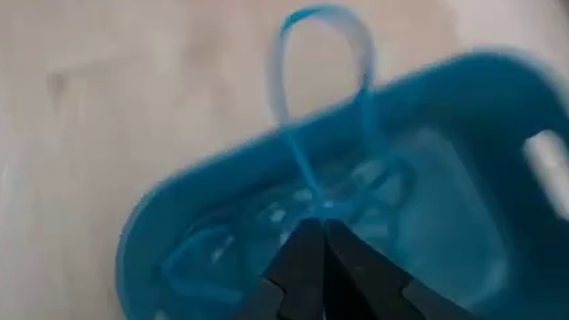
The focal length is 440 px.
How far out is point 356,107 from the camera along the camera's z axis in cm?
13.5

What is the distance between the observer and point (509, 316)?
0.17 meters

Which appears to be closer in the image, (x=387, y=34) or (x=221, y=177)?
(x=221, y=177)

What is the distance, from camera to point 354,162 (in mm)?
186

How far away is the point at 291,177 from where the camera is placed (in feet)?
0.58

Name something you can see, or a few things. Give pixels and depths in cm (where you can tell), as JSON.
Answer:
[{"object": "blue band", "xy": [323, 71]}, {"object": "blue basket", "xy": [548, 285], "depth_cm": 16.3}, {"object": "bare table", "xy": [11, 83], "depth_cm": 18.4}]

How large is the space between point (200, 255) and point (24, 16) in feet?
0.43

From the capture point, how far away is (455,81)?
0.469ft

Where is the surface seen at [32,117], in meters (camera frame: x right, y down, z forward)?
(-0.106, -0.018, 0.182)

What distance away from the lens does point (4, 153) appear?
17.8 cm

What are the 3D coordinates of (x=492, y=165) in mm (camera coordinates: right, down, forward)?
(86, 2, 180)

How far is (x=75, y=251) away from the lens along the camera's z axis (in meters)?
0.17

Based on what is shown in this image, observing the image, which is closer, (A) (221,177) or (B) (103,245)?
(A) (221,177)

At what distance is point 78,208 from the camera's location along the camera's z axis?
17.7 centimetres

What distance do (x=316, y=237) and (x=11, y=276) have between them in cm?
13.9

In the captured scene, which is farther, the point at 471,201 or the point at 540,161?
the point at 471,201

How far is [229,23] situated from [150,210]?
0.11 m

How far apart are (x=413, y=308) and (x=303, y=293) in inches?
0.67
